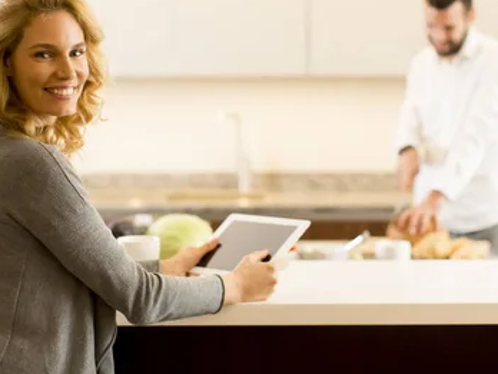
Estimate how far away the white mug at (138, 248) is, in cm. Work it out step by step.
Edges: (117, 242), (160, 242)
Physical size ≈ 9.1 cm
Size in pixels = 160 - 117 = 43 px
Focal length ≈ 1040 px
Distance from the camera = focal length * physical size / size in pixels = 1040 * 9.1 / 43 = 220.1 cm
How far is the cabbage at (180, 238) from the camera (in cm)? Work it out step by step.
Edges: (159, 254), (213, 231)
Physical size ≈ 14.3 cm
Size in pixels = sqrt((213 - 159)^2 + (254 - 231)^2) = 59 px
Distance from the camera = focal length * physical size / size in pixels = 1040 * 14.3 / 59 = 252.1 cm
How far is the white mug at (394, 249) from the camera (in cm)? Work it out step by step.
Edges: (373, 249), (411, 250)
Physical size ≈ 9.7 cm
Size in pixels = sqrt((411 - 373)^2 + (250 - 249)^2) = 38 px
Distance from the camera = focal length * physical size / size in pixels = 1040 * 9.7 / 38 = 265.5 cm
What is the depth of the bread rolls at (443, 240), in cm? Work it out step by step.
Edges: (387, 236), (490, 245)
Physical size ≈ 27.8 cm
Size in pixels = sqrt((490 - 387)^2 + (245 - 236)^2) = 103 px
Distance from the camera = focal length * physical size / size in pixels = 1040 * 27.8 / 103 = 280.7 cm
